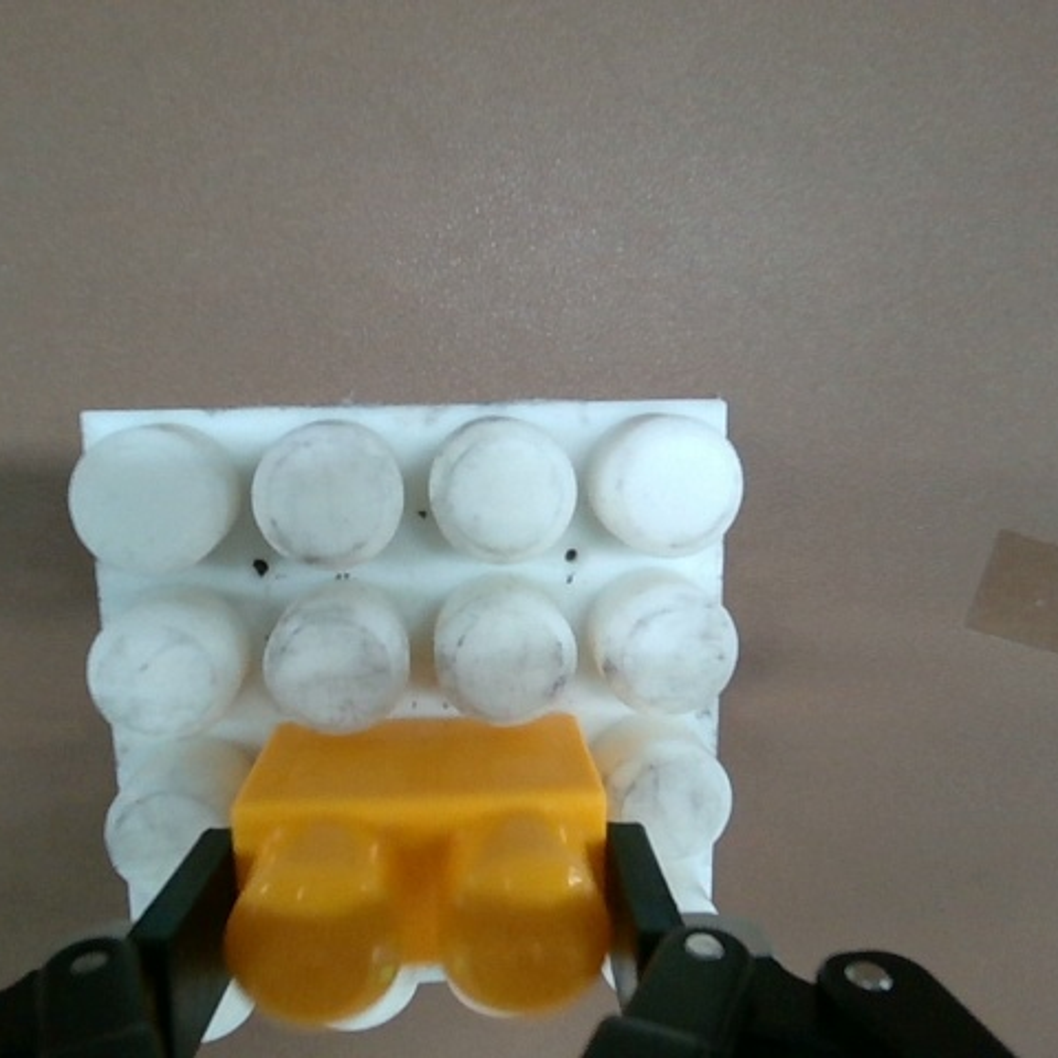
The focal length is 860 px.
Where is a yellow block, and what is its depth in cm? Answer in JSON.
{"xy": [402, 843], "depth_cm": 13.7}
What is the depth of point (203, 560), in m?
0.167
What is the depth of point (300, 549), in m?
0.151
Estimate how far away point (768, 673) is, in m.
0.188
